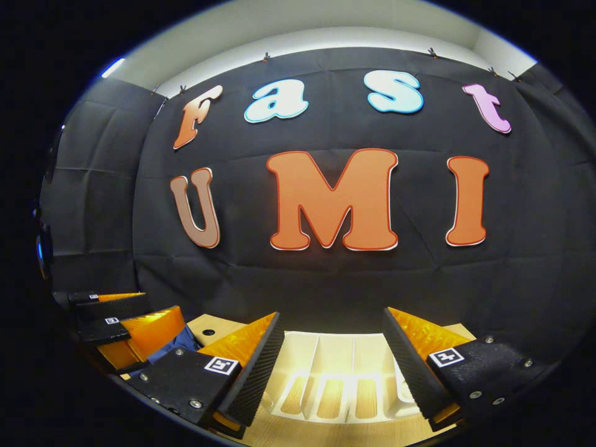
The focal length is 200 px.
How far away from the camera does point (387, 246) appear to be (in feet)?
1.620

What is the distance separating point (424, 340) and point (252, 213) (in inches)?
22.42

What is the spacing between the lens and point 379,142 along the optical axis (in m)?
0.459

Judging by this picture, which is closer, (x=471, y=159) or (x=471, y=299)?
(x=471, y=159)

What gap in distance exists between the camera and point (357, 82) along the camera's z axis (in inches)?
18.21

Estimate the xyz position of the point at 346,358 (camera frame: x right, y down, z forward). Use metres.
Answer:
(0.102, 0.367, 0.362)

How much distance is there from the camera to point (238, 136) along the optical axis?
1.906 ft

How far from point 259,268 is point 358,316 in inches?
14.88

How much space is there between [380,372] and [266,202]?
2.032 feet

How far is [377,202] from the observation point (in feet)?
1.575

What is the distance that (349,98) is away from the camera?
0.474m

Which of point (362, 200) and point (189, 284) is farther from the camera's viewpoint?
point (189, 284)

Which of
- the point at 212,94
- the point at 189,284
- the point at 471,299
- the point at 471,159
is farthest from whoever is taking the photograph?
the point at 189,284

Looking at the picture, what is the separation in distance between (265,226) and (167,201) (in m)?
0.472

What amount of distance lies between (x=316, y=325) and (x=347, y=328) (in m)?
0.110

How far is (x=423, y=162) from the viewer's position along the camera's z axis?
0.427 meters

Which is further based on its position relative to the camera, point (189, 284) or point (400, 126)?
point (189, 284)

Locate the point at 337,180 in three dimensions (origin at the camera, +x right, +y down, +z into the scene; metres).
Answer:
(0.101, -0.129, 0.503)

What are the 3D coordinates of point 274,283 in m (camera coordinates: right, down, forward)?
(-0.081, 0.223, 0.628)

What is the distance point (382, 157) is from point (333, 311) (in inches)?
21.95

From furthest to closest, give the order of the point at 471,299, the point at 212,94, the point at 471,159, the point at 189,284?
the point at 189,284
the point at 212,94
the point at 471,299
the point at 471,159

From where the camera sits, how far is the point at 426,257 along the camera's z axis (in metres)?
0.470

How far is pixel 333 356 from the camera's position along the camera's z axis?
0.372 meters
